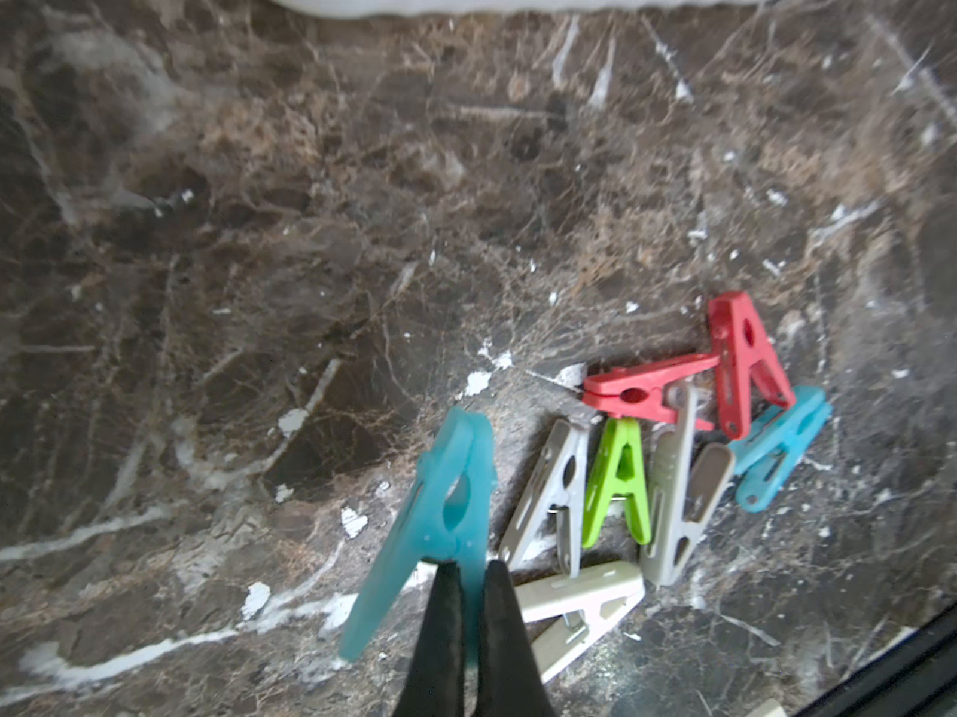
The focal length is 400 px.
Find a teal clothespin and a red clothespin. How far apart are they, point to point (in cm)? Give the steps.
Teal clothespin: pixel (783, 431), depth ≈ 16.9 cm
Red clothespin: pixel (627, 392), depth ≈ 15.4 cm
Gap across the image ≈ 7.4 cm
Depth gap = 16.9 − 15.4 = 1.5 cm
Distance = √(gap across the image² + depth gap²) = √(7.4² + 1.5²) = 7.6 cm
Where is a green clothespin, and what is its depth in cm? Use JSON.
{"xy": [615, 471], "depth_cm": 15.3}
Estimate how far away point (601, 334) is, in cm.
15.6
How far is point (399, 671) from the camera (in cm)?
15.1
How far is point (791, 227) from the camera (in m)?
0.17
